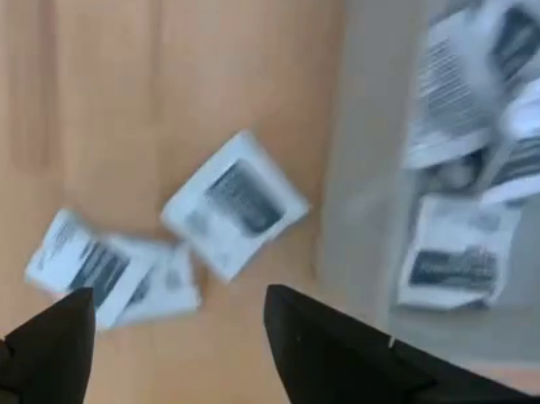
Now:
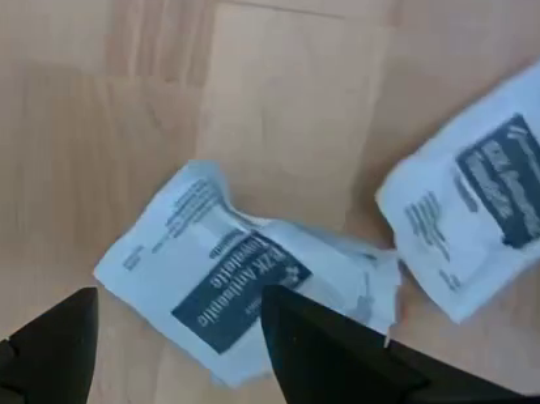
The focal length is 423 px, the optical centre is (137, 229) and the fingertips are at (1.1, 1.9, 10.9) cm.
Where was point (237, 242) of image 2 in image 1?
[91, 249]
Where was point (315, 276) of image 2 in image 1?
[139, 263]
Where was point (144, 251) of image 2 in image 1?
[46, 259]
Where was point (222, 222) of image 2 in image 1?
[81, 240]
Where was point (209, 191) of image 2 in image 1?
[66, 224]
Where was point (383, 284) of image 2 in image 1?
[179, 264]
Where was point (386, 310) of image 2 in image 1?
[184, 280]
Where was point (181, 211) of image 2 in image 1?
[55, 236]
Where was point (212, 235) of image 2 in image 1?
[78, 248]
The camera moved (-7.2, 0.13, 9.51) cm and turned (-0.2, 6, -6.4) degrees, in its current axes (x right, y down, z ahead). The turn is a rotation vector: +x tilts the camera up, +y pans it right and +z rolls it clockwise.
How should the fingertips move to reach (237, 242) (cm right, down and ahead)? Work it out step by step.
In image 1: (91, 249)
Lens distortion: small
Without the rotation = (91, 249) rotated by (0.2, -6, 6.4) degrees = (44, 240)
Disparity in x = 44 - 237 = -193 px
Pixels from centre = 44 - 137 = -93 px
Depth = (focal length * move right - pixels from centre * move ahead) / disparity = (423 * (-7.2) - (-93) * 9.51) / (-193) = (-3045.6 - (-884.43)) / (-193) = -2161.17 / (-193) = 11.2 cm
Right of the camera = (x - centre x) * depth / focal length = (237 - 137) * 11.2 / 423 = 2.6 cm
Down from the camera = (y - centre y) * depth / focal length = (242 - 229) * 11.2 / 423 = 0.3 cm
Offset = (right, down, depth) - fingertips = (2.6, 0.3, 11.2) - (1.1, 1.9, 10.9) = (1.5, -1.6, 0.3) cm
Between the fingers? maybe
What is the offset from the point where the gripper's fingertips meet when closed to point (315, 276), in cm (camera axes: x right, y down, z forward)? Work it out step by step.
In image 1: (139, 263)
Lens distortion: small
Without the rotation = (139, 263) rotated by (0.2, -6, 6.4) degrees = (91, 259)
Disparity in x = 91 - 315 = -224 px
Pixels from centre = 91 - 137 = -46 px
Depth = (focal length * move right - pixels from centre * move ahead) / disparity = (423 * (-7.2) - (-46) * 9.51) / (-224) = (-3045.6 - (-437.46)) / (-224) = -2608.14 / (-224) = 11.6 cm
Right of the camera = (x - centre x) * depth / focal length = (315 - 137) * 11.6 / 423 = 4.9 cm
Down from the camera = (y - centre y) * depth / focal length = (276 - 229) * 11.6 / 423 = 1.3 cm
Offset = (right, down, depth) - fingertips = (4.9, 1.3, 11.6) - (1.1, 1.9, 10.9) = (3.8, -0.6, 0.7) cm
Between the fingers? maybe
